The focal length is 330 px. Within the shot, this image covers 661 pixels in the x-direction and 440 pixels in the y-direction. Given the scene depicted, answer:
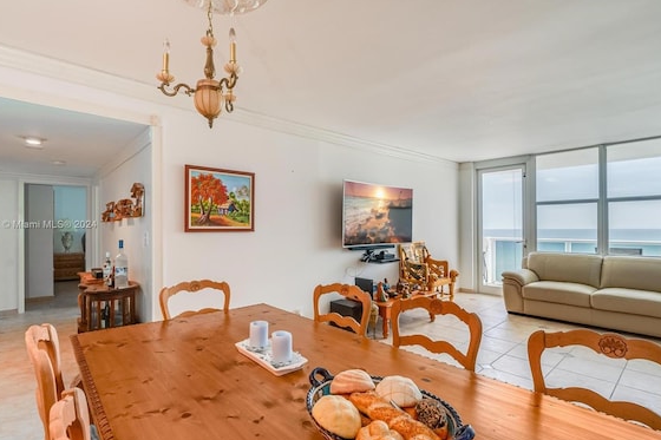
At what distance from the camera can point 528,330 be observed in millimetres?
4175

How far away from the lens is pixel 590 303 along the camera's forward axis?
168 inches

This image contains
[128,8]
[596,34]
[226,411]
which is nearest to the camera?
[226,411]

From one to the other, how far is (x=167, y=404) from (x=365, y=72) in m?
2.56

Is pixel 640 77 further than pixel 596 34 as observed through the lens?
Yes

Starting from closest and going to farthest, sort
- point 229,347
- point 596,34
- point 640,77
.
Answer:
point 229,347 → point 596,34 → point 640,77

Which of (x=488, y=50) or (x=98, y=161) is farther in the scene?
(x=98, y=161)

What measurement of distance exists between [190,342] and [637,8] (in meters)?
3.00

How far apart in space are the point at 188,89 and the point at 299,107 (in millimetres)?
2048

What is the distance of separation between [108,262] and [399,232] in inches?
156

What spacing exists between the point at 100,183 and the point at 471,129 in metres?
5.56

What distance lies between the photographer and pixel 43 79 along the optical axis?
2405mm

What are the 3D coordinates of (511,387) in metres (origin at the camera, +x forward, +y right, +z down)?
(1.13, 0.61, 0.56)

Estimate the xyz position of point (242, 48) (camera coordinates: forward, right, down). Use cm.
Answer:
(231, -61, -118)

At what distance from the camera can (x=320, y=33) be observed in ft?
7.03

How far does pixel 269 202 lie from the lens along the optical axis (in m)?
3.74

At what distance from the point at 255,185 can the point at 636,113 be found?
423cm

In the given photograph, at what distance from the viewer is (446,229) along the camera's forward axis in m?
6.35

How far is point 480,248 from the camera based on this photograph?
21.1 feet

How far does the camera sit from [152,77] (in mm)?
2710

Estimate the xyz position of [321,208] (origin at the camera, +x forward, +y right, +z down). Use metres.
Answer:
(4.31, -0.12, -0.15)

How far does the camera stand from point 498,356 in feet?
11.0

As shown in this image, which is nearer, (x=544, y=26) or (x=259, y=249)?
(x=544, y=26)
